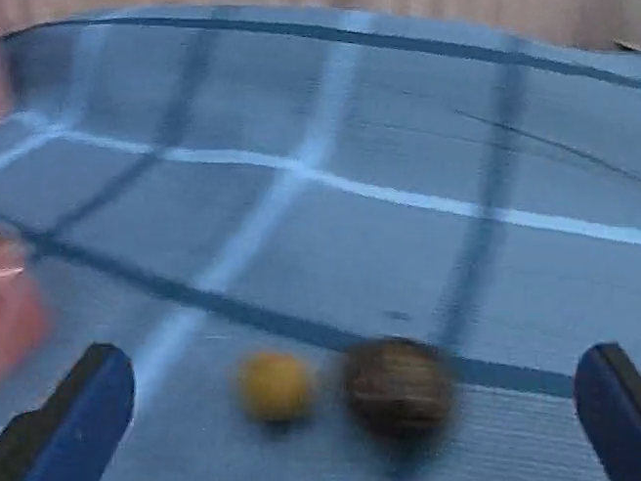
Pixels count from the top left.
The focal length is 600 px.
If a flashlight at the small yellow-brown fruit at (276, 385) were aimed straight at the dark round fruit at (399, 385), which way across the photo would its beam point, left or right? -> right
If you widened the canvas to add room next to the dark round fruit at (399, 385) on the side away from the small yellow-brown fruit at (276, 385), which edge would you extend, right or left? -> right
